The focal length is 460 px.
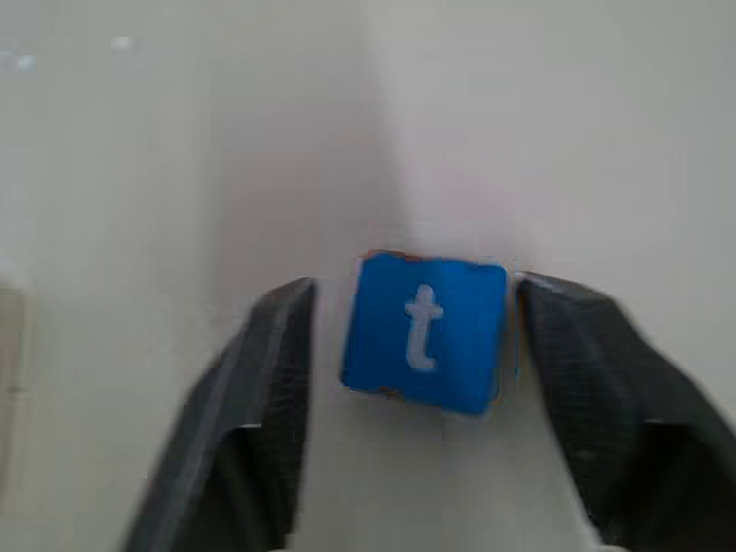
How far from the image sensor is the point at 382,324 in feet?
0.308

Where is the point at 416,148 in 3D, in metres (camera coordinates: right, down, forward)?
(0.014, -0.032, 0.115)

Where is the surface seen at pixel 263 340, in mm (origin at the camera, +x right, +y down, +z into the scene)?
(-16, 11, 75)

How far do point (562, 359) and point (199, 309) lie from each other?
8.3 cm

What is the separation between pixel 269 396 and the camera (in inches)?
2.57

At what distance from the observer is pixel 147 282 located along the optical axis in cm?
11.8

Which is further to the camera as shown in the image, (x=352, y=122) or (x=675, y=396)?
(x=352, y=122)

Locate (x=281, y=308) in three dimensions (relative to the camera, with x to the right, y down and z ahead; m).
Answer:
(-0.015, 0.006, 0.086)

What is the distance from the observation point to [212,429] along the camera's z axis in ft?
0.197

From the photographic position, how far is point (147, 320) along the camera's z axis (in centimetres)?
11.5

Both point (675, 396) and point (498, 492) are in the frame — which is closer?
point (675, 396)

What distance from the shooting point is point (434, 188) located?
0.364ft

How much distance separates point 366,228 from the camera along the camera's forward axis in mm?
111

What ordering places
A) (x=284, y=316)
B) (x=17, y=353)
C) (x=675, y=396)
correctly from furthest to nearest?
(x=17, y=353), (x=284, y=316), (x=675, y=396)

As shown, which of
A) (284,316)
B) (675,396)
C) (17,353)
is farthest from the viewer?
(17,353)

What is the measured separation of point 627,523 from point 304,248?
3.25 inches

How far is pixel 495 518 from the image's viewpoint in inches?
3.36

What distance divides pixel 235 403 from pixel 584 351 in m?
0.053

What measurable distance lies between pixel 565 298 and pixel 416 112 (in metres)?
0.064

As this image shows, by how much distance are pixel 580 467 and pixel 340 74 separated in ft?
0.353

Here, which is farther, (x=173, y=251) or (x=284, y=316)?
(x=173, y=251)

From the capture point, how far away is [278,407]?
68 mm
